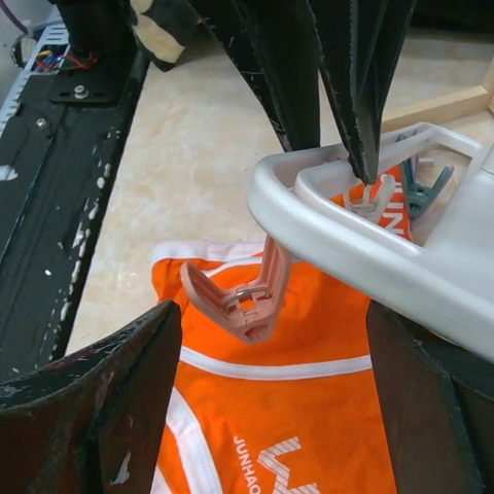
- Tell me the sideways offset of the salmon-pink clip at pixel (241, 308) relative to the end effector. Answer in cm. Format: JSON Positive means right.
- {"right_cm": -1.2}
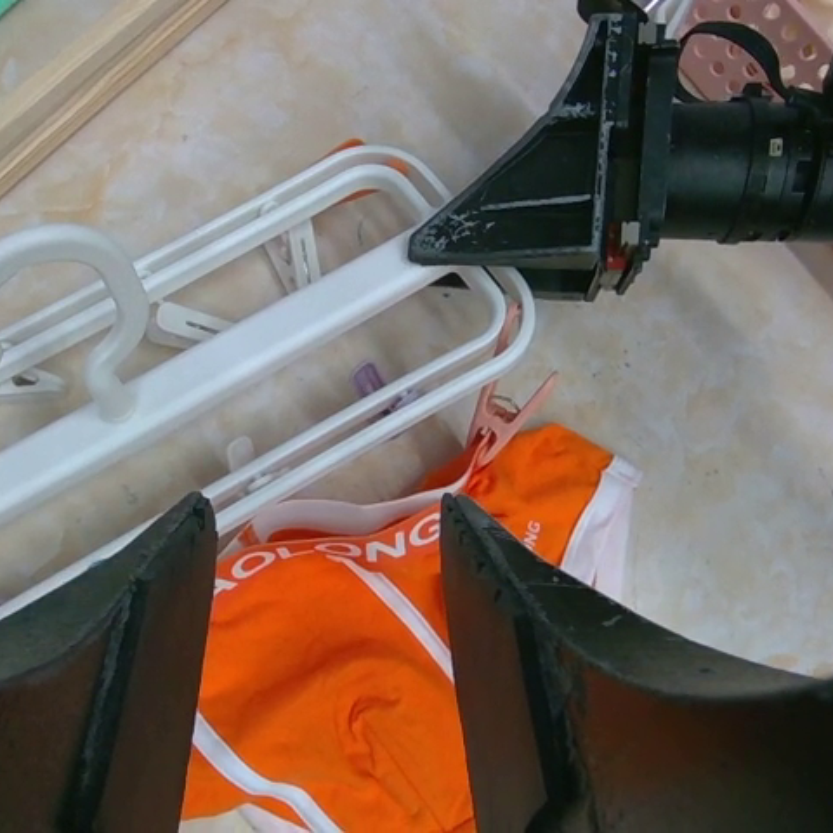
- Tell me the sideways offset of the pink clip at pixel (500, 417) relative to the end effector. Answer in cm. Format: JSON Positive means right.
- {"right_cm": 8.8}
